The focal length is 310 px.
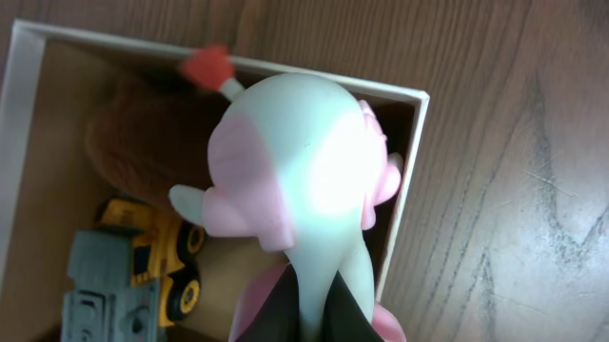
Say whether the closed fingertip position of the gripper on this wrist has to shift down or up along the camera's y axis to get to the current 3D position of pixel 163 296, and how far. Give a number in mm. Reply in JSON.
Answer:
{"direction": "down", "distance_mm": 48}

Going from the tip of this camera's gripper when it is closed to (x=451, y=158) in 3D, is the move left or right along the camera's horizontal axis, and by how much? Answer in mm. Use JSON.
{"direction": "right", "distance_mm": 94}

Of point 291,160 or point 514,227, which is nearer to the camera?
point 291,160

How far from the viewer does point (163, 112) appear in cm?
15.2

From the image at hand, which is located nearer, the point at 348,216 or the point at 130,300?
the point at 348,216

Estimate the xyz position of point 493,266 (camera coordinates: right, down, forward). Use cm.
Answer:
(11.8, 6.0, 19.3)

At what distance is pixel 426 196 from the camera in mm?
202

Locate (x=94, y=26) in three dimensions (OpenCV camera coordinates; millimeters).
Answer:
(-179, -123, 258)

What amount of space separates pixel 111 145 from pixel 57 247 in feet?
0.29

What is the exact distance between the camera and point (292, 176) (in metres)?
0.08

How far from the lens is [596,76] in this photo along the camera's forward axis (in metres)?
0.18

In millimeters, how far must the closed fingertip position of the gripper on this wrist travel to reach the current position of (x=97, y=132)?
125

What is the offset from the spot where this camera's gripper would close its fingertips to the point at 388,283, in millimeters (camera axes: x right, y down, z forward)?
(56, 42, 112)

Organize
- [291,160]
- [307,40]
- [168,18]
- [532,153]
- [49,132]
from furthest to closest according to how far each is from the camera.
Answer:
[168,18] → [307,40] → [532,153] → [49,132] → [291,160]

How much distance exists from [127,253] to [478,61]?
0.793 ft

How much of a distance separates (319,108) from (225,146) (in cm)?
2.9

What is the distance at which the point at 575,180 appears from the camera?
0.602ft

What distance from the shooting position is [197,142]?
154 millimetres

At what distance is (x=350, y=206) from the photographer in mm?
86

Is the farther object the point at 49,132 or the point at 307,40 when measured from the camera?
the point at 307,40

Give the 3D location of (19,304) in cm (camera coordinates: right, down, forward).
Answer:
(-16.2, 7.5, 17.3)

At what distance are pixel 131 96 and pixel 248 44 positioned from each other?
105mm

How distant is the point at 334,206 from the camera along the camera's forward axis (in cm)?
8.3

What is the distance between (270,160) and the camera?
0.08 metres

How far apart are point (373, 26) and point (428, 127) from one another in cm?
7.9

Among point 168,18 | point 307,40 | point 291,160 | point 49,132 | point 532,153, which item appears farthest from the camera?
point 168,18

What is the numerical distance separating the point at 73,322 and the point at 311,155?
0.629 ft
